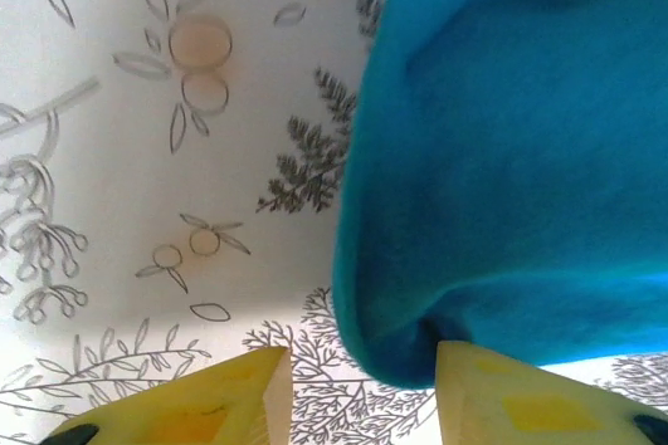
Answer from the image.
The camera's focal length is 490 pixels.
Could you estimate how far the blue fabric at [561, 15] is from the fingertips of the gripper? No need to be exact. approx 3 in
